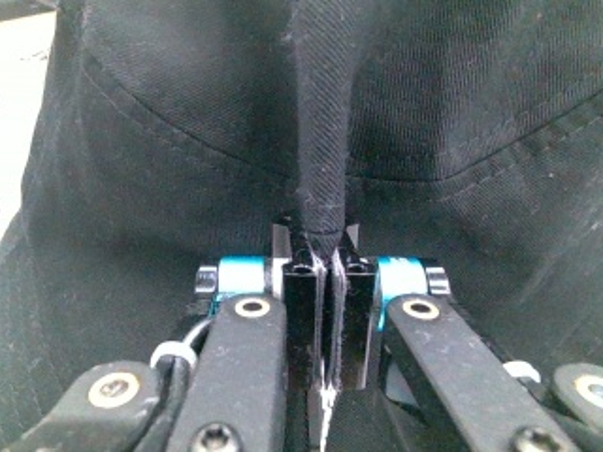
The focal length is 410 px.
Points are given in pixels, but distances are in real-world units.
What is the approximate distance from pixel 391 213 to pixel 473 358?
58 millimetres

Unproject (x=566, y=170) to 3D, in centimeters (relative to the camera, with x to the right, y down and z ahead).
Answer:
(7.3, -1.5, 11.7)

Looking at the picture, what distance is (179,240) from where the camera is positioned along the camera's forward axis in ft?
0.356

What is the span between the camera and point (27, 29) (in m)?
1.955

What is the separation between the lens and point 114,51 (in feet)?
0.299

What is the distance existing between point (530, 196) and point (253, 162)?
7.6 cm

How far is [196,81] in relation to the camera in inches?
3.58

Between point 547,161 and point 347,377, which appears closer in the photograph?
point 347,377

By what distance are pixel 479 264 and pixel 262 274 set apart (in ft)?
0.245

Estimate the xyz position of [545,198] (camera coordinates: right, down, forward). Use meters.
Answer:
(0.068, -0.008, 0.118)

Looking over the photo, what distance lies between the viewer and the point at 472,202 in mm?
112

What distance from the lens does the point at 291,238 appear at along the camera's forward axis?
3.76 inches

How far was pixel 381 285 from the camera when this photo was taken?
87 mm

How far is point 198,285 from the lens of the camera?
0.281ft

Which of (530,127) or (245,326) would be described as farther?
(530,127)

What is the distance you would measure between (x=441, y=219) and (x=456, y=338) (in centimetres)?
5.2

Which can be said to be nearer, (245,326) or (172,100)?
(245,326)

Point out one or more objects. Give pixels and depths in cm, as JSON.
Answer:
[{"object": "black hat", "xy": [155, 142], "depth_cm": 9.3}]
